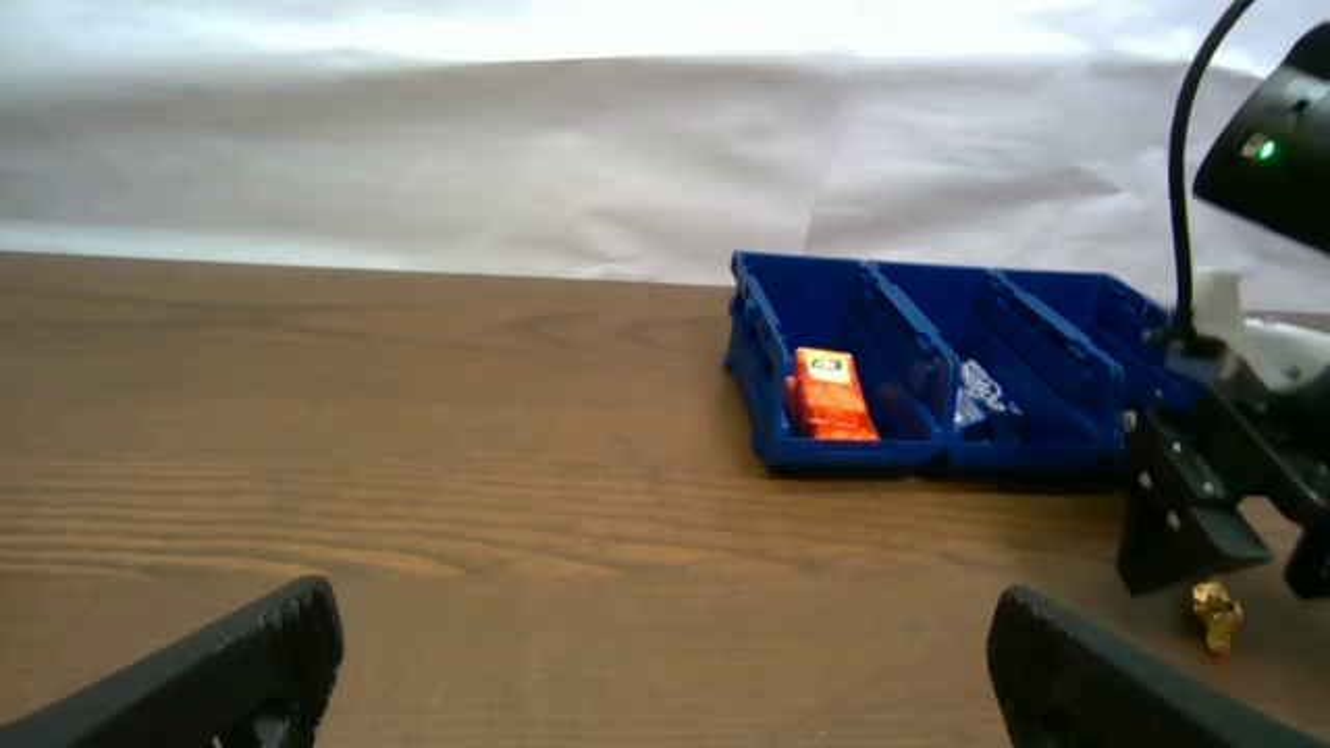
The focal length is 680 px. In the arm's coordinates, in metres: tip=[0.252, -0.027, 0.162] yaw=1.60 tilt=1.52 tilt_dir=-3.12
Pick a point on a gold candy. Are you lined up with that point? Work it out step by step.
Gold candy: pixel (1216, 611)
Going straight down, the gripper lands: below the image
Offset right in the image ≈ 0.280 m
Offset up in the image ≈ 0.173 m
Image right, in the arm's axes = (cos(yaw), sin(yaw)) = (cos(1.60), sin(1.60)) = (-0.029, 1.000)
Image up, in the arm's axes = (-sin(yaw), cos(yaw)) = (-1.000, -0.029)
Move = offset right × image right + offset up × image up = 0.280 × (-0.029, 1.000) + 0.173 × (-1.000, -0.029) = (-0.181, 0.275) m
New position = tip + move = (0.252, -0.027) + (-0.181, 0.275) = (0.071, 0.248) m
Length of the move = √((-0.181)² + 0.275²) = 0.329 m
Lined up (within 0.02 m)? 0.329 ≥ 0.02, so no
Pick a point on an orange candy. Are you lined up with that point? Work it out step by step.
Orange candy: pixel (832, 391)
Going straight down, the gripper lands: below the image
Offset right in the image ≈ 0.103 m
Offset up in the image ≈ 0.282 m
Image right, in the arm's axes = (cos(yaw), sin(yaw)) = (cos(1.60), sin(1.60)) = (-0.029, 1.000)
Image up, in the arm's axes = (-sin(yaw), cos(yaw)) = (-1.000, -0.029)
Move = offset right × image right + offset up × image up = 0.103 × (-0.029, 1.000) + 0.282 × (-1.000, -0.029) = (-0.285, 0.095) m
New position = tip + move = (0.252, -0.027) + (-0.285, 0.095) = (-0.033, 0.068) m
Length of the move = √((-0.285)² + 0.095²) = 0.300 m
Lined up (within 0.02 m)? 0.300 ≥ 0.02, so no
